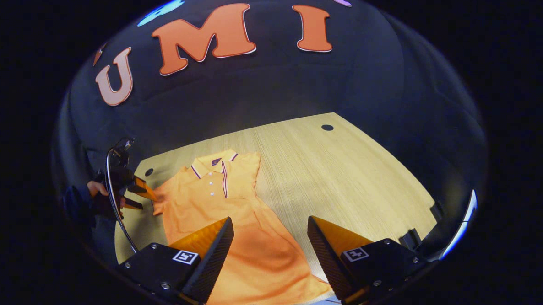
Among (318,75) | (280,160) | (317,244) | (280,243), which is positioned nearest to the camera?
(317,244)

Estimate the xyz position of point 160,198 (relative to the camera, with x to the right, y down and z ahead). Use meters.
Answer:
(-0.355, 0.161, 0.348)

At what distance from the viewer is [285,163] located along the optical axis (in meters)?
0.437

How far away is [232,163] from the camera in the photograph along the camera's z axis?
44.3 centimetres

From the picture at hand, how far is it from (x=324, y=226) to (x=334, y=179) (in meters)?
0.283

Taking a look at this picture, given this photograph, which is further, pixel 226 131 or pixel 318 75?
pixel 226 131

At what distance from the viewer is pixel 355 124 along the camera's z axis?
669 mm

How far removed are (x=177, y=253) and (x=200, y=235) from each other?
39 mm

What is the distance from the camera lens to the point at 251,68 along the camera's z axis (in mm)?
451

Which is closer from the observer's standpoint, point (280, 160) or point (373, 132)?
point (280, 160)

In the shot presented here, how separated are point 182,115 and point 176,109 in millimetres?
37

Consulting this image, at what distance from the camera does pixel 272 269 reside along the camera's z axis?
18.9 centimetres

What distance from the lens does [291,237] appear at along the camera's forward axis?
24.8 centimetres

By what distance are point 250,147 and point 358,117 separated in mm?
560

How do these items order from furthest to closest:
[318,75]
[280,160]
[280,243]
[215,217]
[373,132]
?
[373,132]
[318,75]
[280,160]
[215,217]
[280,243]

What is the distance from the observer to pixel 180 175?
1.364 feet

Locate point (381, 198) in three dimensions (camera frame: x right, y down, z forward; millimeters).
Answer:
(284, 129, 283)

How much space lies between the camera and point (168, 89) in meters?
0.410

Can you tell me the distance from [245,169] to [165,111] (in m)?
0.446

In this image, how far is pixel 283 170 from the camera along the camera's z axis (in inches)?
16.36

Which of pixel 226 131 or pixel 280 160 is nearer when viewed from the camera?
pixel 280 160

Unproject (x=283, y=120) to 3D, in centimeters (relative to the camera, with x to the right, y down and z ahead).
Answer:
(5.4, -17.0, 66.2)

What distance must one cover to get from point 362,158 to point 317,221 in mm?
388
